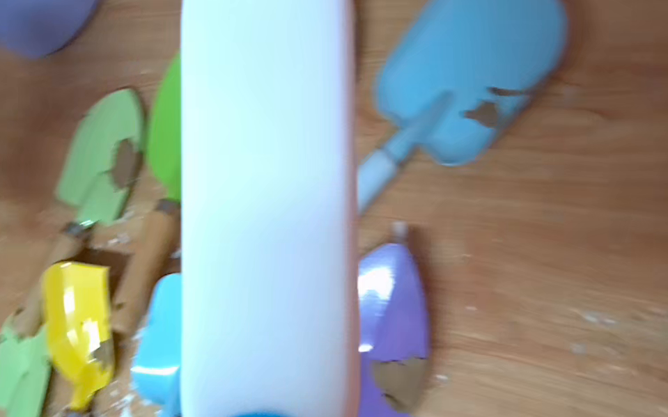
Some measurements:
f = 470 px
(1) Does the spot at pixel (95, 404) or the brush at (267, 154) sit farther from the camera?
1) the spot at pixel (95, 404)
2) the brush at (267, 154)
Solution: 1) the spot at pixel (95, 404)
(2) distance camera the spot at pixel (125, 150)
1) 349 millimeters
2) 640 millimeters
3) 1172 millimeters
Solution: 1) 349 millimeters
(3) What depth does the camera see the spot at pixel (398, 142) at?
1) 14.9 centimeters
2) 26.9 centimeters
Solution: 2) 26.9 centimeters
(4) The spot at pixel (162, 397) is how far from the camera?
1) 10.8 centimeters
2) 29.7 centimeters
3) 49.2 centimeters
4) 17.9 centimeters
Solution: 2) 29.7 centimeters
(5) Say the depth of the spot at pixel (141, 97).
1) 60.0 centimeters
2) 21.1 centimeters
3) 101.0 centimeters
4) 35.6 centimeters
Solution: 4) 35.6 centimeters
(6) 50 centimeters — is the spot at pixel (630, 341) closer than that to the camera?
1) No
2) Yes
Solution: 2) Yes
